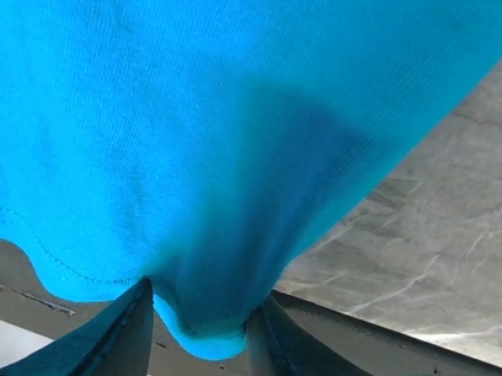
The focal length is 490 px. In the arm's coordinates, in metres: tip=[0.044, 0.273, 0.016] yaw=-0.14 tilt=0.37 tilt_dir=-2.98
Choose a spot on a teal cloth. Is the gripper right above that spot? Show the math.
Teal cloth: pixel (169, 112)
Where the gripper would land: (197, 293)
Gap right in the picture ≈ -0.005 m
Gap up in the picture ≈ 0.069 m
Picture right, in the arm's axes = (cos(yaw), sin(yaw)) = (cos(-0.14), sin(-0.14)) = (0.990, -0.140)
Picture up, in the arm's axes = (-sin(yaw), cos(yaw)) = (0.140, 0.990)
Move = gap right × picture right + gap up × picture up = -0.005 × (0.990, -0.140) + 0.069 × (0.140, 0.990) = (0.005, 0.069) m
Goal = tip + move = (0.044, 0.273) + (0.005, 0.069) = (0.049, 0.342) m
Distance to move = √(0.005² + 0.069²) = 0.069 m
Lined up (within 0.02 m)? 0.069 ≥ 0.02, so no
